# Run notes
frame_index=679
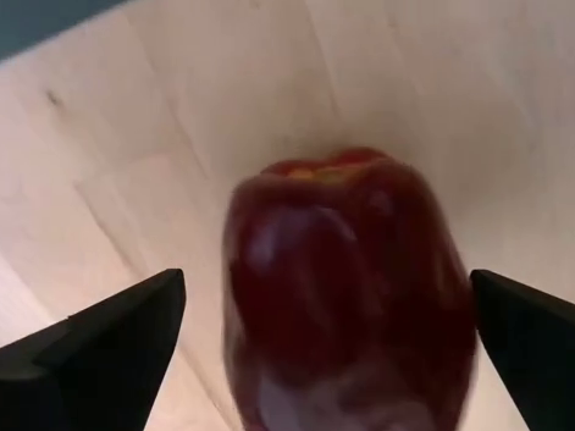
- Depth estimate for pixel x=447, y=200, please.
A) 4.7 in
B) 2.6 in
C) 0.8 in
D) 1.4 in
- A) 4.7 in
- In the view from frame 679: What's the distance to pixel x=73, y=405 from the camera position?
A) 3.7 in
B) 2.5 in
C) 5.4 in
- B) 2.5 in
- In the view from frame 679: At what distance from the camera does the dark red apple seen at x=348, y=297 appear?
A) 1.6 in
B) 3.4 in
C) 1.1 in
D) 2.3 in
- B) 3.4 in
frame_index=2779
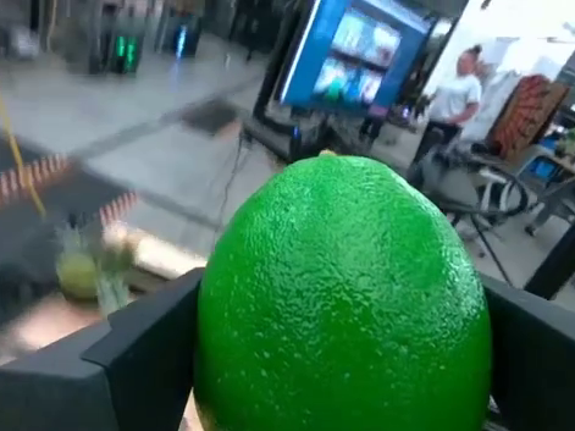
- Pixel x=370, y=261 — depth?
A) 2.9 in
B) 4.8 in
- A) 2.9 in
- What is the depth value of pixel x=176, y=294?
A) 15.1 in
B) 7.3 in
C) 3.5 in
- C) 3.5 in
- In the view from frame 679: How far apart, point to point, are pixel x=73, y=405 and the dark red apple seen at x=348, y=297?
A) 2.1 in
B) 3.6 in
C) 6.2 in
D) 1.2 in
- A) 2.1 in
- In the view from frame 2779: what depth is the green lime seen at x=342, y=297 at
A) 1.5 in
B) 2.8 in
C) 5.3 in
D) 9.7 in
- B) 2.8 in
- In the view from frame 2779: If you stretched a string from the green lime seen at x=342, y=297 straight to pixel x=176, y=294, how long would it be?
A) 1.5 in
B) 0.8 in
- A) 1.5 in
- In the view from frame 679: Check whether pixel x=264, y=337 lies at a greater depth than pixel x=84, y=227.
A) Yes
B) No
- B) No
